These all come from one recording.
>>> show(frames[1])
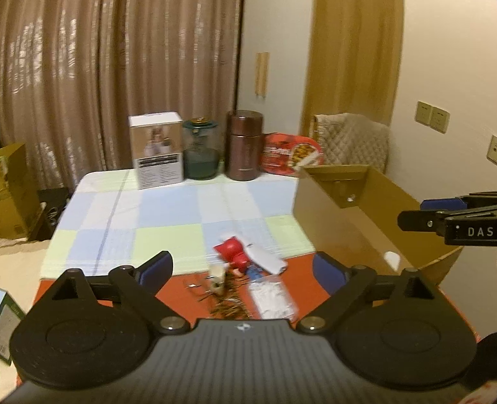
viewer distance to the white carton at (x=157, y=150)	58.3 centimetres
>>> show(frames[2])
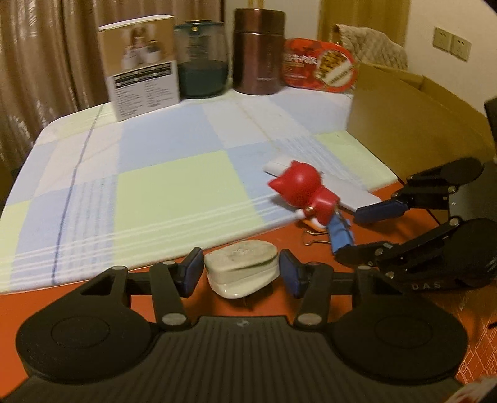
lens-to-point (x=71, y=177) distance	26.3 centimetres
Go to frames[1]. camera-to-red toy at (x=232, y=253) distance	41.8 centimetres
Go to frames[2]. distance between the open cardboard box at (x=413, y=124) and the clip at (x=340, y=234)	18.3 centimetres
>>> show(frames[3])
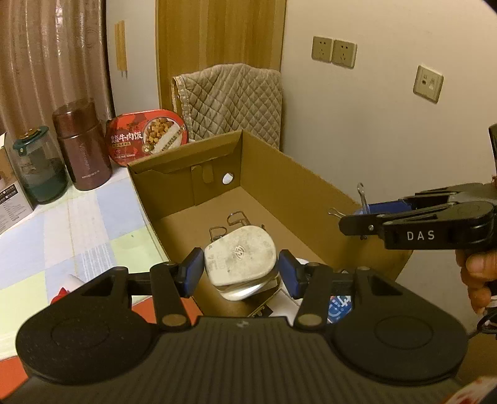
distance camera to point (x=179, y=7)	45.2 centimetres
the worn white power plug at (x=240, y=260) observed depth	14.5 centimetres
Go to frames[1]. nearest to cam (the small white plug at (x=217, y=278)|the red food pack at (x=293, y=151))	the small white plug
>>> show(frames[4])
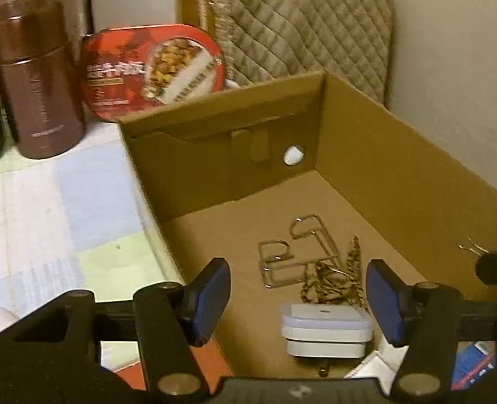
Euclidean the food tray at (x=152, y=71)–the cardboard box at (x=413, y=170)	36.5 centimetres
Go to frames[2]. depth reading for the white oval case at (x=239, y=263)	14.1 centimetres
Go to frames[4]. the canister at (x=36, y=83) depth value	43.8 centimetres
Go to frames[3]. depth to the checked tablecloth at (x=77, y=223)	37.5 centimetres
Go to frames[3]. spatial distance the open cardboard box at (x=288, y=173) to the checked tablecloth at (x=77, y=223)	40.6 centimetres
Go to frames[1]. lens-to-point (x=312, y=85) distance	74.5 centimetres
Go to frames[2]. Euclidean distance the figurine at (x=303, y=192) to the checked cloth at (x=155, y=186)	16.3 centimetres
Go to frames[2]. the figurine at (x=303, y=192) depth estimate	21.5 centimetres
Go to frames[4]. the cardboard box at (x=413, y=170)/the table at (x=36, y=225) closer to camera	the cardboard box
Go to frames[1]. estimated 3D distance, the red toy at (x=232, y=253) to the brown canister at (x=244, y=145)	34.6 centimetres
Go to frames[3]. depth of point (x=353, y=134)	71.8 centimetres
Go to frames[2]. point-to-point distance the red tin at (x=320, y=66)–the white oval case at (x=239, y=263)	52.7 centimetres
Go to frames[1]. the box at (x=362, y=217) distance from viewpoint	59.0 centimetres
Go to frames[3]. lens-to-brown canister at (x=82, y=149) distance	40.1 centimetres
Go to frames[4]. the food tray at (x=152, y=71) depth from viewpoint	52.4 centimetres
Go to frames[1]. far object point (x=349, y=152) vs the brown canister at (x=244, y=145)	point (x=349, y=152)
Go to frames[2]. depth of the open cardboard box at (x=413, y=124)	22.8 centimetres
